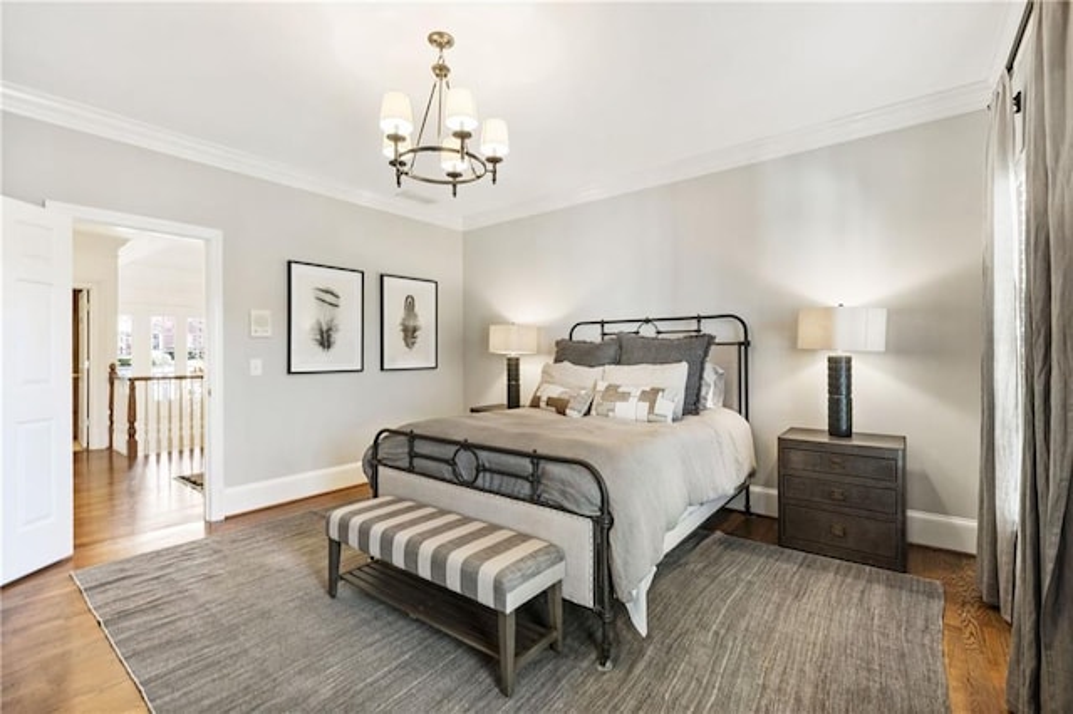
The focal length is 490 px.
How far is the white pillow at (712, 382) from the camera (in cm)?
364.6
